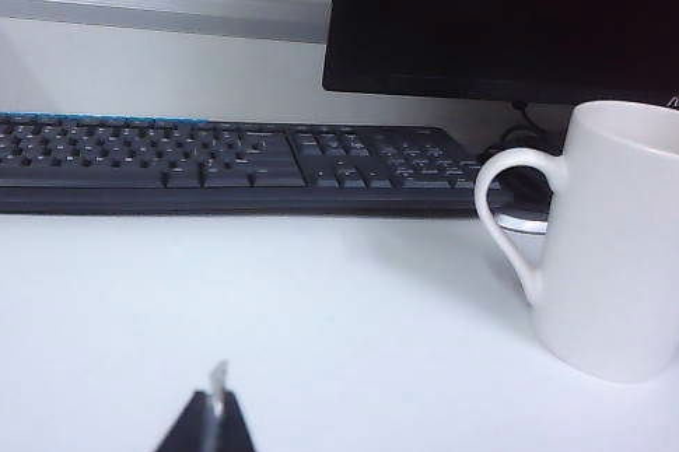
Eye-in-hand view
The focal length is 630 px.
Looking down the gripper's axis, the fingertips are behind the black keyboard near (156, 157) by 32.1 cm.
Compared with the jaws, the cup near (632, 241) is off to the right.
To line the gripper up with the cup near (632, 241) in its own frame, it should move 16.5 cm right and 9.2 cm down.
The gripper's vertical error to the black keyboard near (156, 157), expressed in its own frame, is 13.4 cm down.
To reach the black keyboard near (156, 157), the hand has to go left.
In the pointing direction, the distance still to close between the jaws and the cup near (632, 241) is 16.9 cm.
